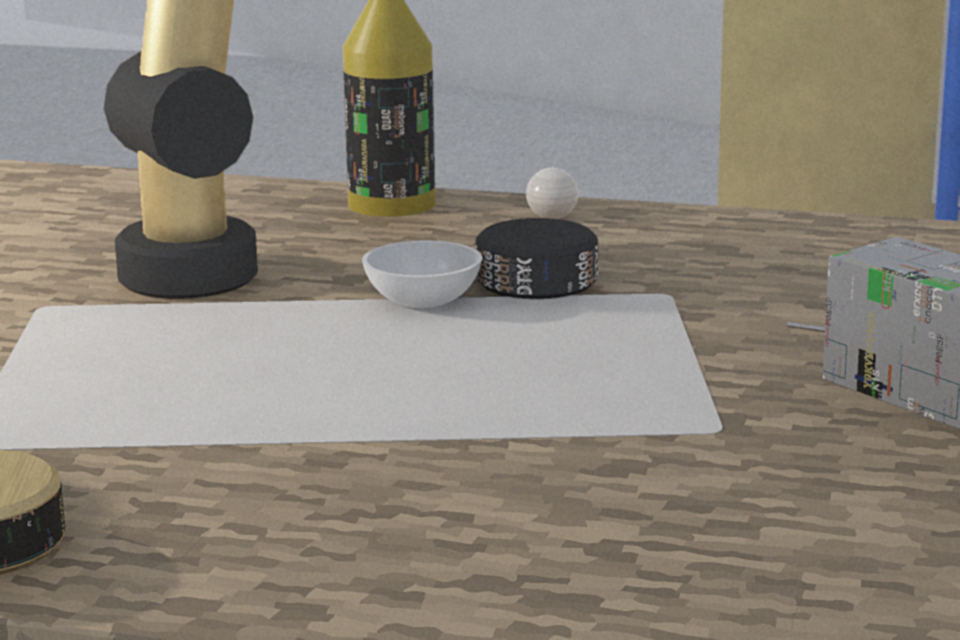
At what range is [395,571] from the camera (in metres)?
0.95

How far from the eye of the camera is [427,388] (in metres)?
1.17

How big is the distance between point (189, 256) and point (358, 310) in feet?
0.40

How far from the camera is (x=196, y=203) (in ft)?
4.39

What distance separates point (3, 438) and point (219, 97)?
312mm

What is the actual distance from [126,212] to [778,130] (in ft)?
4.49

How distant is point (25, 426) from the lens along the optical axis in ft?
3.69

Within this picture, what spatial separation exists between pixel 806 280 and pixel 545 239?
7.32 inches

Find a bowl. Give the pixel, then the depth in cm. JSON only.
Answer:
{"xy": [422, 262], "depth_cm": 135.4}

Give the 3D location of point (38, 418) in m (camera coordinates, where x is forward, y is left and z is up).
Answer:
(1.135, 0.256, -0.057)

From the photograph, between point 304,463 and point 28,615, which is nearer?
point 28,615

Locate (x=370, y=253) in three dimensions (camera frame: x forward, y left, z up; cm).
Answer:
(133.1, 7.5, 4.5)

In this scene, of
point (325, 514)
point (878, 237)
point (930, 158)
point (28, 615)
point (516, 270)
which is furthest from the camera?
point (930, 158)

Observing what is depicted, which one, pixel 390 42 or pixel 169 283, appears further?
pixel 390 42

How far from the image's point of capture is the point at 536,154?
4874 millimetres

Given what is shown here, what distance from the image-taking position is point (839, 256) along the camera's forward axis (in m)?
1.15

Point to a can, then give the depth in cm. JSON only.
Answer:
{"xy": [537, 258], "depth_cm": 131.3}

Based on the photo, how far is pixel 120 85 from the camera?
4.386 feet

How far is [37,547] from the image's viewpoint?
95.4 cm
